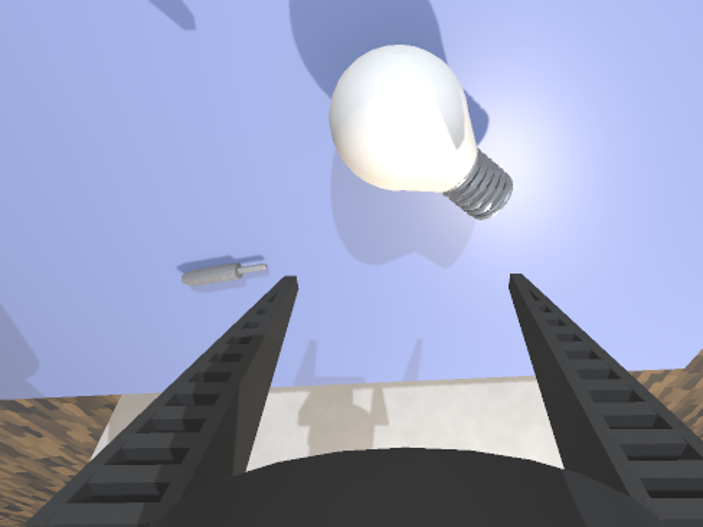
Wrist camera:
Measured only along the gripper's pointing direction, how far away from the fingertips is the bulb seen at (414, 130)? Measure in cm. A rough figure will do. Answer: The bulb seen at (414, 130) is 2 cm ahead.
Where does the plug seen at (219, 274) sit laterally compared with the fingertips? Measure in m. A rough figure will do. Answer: About 0.11 m left, I think.
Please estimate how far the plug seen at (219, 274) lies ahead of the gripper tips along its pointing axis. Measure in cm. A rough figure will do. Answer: That'd be 9 cm.
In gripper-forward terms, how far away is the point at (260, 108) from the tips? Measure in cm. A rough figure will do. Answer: It's 7 cm.
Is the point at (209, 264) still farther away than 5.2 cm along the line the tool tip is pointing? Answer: yes
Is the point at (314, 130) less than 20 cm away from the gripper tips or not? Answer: yes
